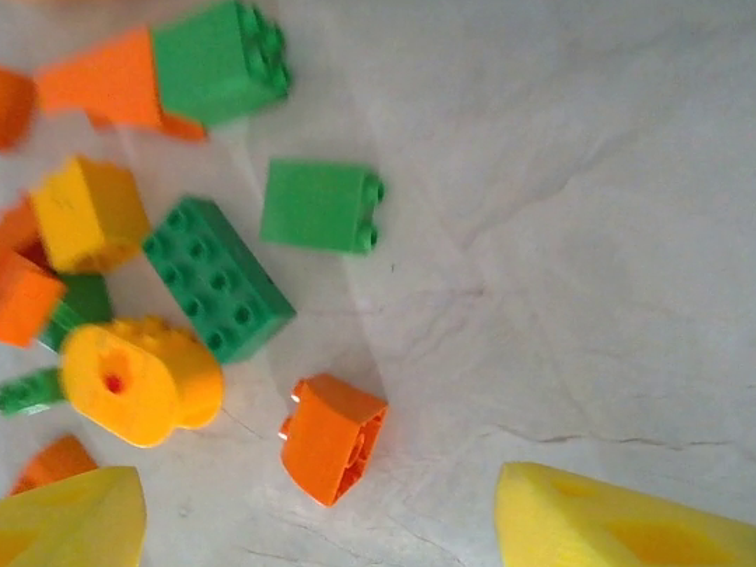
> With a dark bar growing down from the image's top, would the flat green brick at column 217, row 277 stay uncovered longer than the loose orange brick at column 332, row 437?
No
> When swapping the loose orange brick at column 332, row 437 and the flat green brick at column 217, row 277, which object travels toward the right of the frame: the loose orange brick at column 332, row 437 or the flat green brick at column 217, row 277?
The flat green brick
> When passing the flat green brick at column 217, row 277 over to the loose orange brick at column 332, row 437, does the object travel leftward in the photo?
No
